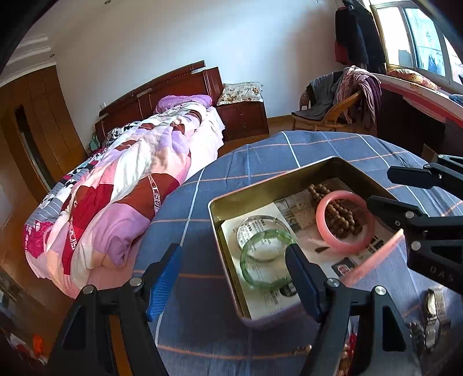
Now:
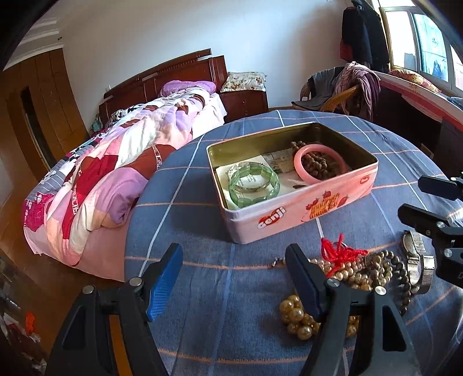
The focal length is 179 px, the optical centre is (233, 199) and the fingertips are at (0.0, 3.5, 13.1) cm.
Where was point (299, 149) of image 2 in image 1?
[320, 200]
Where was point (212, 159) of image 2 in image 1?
[215, 211]
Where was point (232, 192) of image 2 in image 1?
[244, 265]
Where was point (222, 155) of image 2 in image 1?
[227, 204]
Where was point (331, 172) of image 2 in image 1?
[357, 227]
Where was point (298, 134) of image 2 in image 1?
[316, 173]
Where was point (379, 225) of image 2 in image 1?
[405, 288]
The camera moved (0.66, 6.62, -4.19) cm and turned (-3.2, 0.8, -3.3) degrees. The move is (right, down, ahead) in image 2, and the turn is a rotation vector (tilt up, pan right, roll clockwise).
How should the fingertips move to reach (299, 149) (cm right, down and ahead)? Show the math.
Match in image 1: (320, 200)
Lens distortion: too large to triangulate
Estimated depth ≈ 23.1 cm
Right of the camera ≈ 9.2 cm
Down from the camera ≈ -7.0 cm
From the fingertips = (right, down, depth) − fingertips = (9.2, -7.0, 23.1) − (0.0, 3.5, 13.1) = (9.2, -10.5, 10.0) cm
Would closing now pinch that exact spot? no
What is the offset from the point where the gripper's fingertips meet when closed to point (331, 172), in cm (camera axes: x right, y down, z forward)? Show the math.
Match in image 1: (357, 227)
Lens distortion: too large to triangulate
Estimated depth ≈ 20.6 cm
Right of the camera ≈ 12.8 cm
Down from the camera ≈ -3.5 cm
From the fingertips = (right, down, depth) − fingertips = (12.8, -3.5, 20.6) − (0.0, 3.5, 13.1) = (12.8, -7.0, 7.5) cm
Would closing now pinch that exact spot? no
